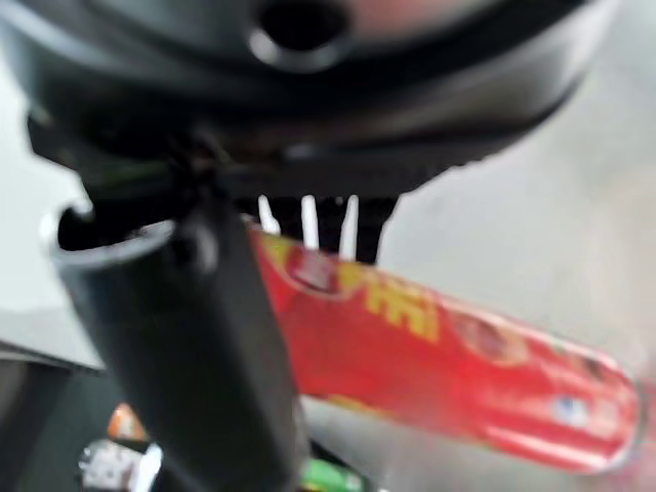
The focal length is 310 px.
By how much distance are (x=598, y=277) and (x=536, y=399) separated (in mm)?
182

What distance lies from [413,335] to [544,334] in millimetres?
58

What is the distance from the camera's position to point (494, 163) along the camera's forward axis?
1.080 feet

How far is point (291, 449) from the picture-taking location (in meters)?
0.079

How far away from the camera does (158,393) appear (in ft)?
0.213

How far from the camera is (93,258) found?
53 mm

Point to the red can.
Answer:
(451, 359)

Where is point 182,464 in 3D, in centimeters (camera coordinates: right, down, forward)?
(-3.4, 4.9, 7.3)

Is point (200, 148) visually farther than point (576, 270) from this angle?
No

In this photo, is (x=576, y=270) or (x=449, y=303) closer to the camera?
(x=449, y=303)

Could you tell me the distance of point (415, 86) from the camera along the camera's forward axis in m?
0.047

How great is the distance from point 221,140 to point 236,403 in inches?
2.15

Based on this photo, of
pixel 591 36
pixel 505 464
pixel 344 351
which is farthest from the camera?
pixel 505 464

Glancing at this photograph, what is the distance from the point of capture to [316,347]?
9.1cm

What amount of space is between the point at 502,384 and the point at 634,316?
18.1 centimetres

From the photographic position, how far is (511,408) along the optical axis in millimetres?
100

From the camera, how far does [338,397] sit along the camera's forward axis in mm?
96

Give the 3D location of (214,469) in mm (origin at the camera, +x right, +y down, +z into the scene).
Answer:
(-27, 51, 74)
